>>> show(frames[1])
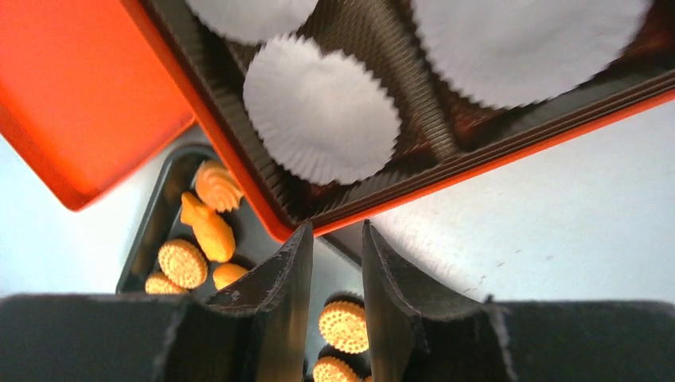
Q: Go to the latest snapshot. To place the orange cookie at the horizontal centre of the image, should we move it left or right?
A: right
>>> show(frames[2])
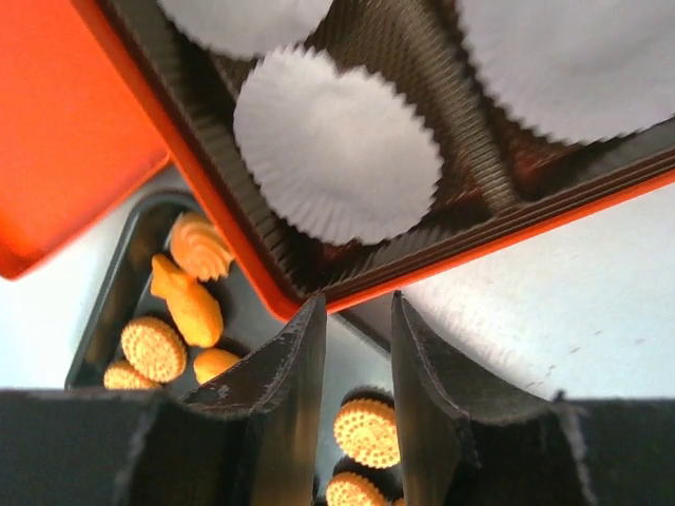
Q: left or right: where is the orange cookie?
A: left
